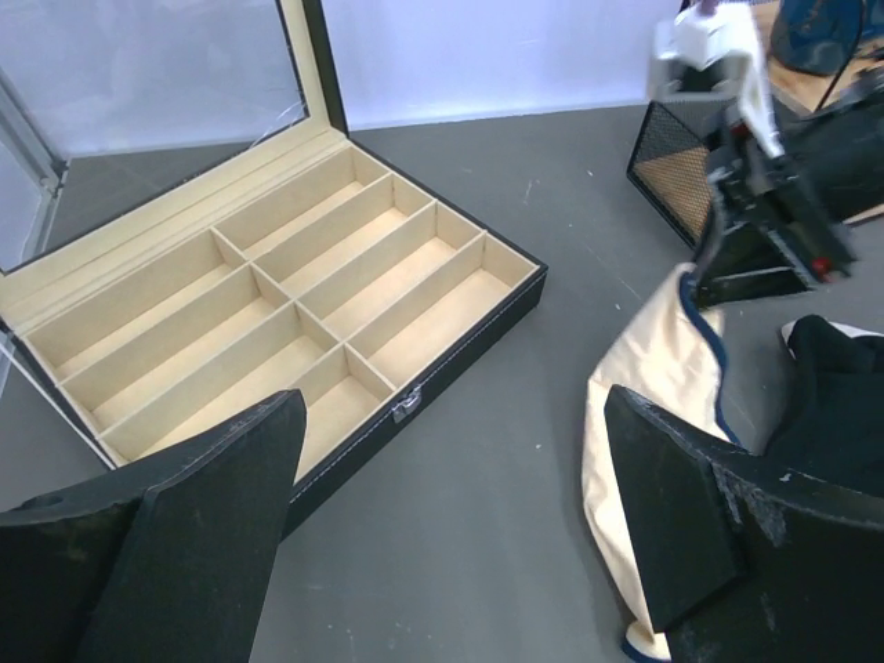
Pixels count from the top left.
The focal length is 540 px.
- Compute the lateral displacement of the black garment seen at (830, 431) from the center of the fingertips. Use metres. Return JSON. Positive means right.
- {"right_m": 0.278}
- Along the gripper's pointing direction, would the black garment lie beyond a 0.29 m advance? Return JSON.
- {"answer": false}
